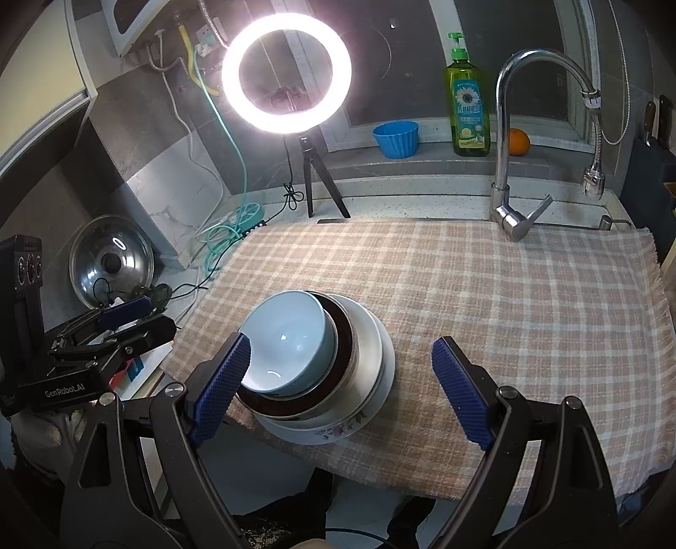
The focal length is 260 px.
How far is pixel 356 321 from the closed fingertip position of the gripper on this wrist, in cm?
17.6

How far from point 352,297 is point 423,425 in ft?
0.713

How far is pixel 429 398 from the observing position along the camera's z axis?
262 millimetres

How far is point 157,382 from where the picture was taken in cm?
41.3

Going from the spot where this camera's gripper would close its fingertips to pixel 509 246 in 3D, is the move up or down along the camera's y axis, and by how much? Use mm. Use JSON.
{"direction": "up", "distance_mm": 69}

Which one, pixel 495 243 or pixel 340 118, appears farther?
pixel 340 118

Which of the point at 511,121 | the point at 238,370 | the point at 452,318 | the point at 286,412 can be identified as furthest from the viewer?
the point at 511,121

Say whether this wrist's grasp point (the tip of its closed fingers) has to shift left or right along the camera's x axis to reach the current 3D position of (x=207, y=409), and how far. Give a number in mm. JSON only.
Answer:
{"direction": "left", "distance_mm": 46}

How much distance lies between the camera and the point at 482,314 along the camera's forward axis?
308 millimetres

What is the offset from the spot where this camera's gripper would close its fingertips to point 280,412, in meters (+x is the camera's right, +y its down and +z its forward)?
(-0.053, 0.094, 0.072)

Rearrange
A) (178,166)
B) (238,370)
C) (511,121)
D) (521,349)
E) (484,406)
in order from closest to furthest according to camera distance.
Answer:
1. (484,406)
2. (238,370)
3. (521,349)
4. (511,121)
5. (178,166)

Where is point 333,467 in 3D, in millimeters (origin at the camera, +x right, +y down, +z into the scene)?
(-6, 232, 235)

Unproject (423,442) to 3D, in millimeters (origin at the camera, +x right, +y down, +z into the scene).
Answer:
(93, 194, 229)

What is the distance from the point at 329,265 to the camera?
0.461 m

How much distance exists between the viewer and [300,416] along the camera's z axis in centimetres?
20.1

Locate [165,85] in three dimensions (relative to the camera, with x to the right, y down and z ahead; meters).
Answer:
(-0.529, -0.551, 0.511)

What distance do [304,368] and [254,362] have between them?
0.067 metres

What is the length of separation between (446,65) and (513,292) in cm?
53.4

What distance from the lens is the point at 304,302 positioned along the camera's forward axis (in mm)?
251

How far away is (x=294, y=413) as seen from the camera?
0.199 metres

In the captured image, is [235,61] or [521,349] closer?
[521,349]

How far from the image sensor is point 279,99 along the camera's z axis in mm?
454

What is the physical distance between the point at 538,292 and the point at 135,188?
89.8cm

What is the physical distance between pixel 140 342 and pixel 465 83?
60.5 cm

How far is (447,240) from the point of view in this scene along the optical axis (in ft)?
1.384

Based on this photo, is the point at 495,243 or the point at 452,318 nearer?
the point at 452,318

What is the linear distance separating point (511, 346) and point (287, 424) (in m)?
0.280
